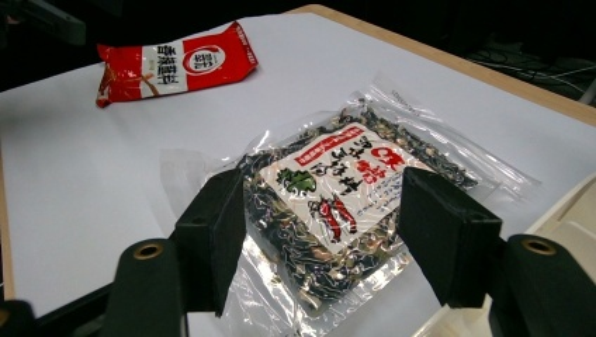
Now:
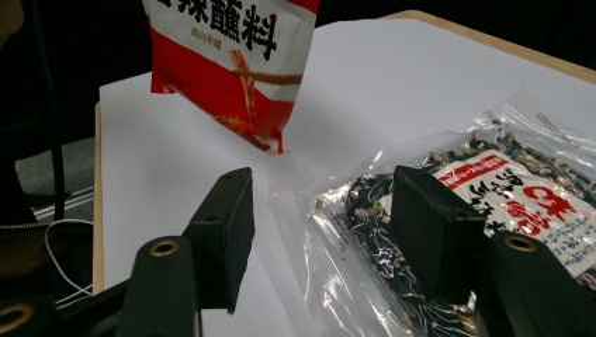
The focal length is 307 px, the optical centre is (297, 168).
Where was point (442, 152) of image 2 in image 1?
[313, 128]
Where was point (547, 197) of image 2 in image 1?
[387, 154]
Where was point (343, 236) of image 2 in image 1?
hidden
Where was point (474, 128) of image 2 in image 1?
[344, 106]
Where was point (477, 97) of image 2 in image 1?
[354, 81]
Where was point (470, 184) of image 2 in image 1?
[332, 151]
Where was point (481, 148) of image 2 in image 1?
[347, 122]
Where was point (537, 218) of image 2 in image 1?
[377, 171]
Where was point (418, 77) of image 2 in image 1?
[308, 67]
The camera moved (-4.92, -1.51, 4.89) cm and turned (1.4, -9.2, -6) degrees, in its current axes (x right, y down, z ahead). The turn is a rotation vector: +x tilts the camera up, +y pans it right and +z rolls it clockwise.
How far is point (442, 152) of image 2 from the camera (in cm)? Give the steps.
Same point in image 1: (313, 128)
Lens distortion: small
With the camera's turn undone = (313, 128) rotated by (-1.4, 9.2, 6) degrees = (367, 139)
Shift in x = 367 − 442 = -75 px
Pixels from centre = 367 − 297 = 70 px
Depth = (focal length × move right − pixels from centre × move ahead) ÷ shift = (307 × (-4.92) − 70 × 4.89) ÷ (-75) = (-1510.44 − 342.3) ÷ (-75) = -1852.74 ÷ (-75) = 24.7 cm
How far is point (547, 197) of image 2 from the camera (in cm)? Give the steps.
Same point in image 1: (387, 154)
Lens distortion: small
With the camera's turn undone = (387, 154) rotated by (-1.4, 9.2, 6) degrees = (444, 174)
Shift in x = 444 − 547 = -103 px
Pixels from centre = 444 − 297 = 147 px
Depth = (focal length × move right − pixels from centre × move ahead) ÷ shift = (307 × (-4.92) − 147 × 4.89) ÷ (-103) = (-1510.44 − 718.83) ÷ (-103) = -2229.27 ÷ (-103) = 21.6 cm
